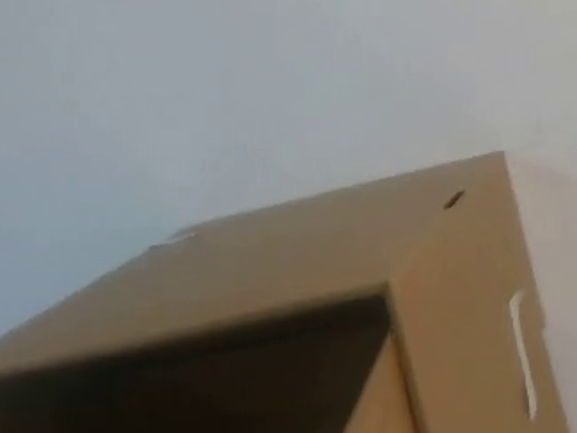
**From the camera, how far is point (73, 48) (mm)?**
The depth is 857 millimetres.

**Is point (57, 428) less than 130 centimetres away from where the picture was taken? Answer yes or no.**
Yes

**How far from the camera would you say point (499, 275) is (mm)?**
Somewhere near 683 millimetres.

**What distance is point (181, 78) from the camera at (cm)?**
Roughly 83.5 centimetres.

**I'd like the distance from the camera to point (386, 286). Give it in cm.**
It's roughly 49.7 centimetres from the lens.

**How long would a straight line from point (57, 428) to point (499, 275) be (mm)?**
Straight line: 312 millimetres.

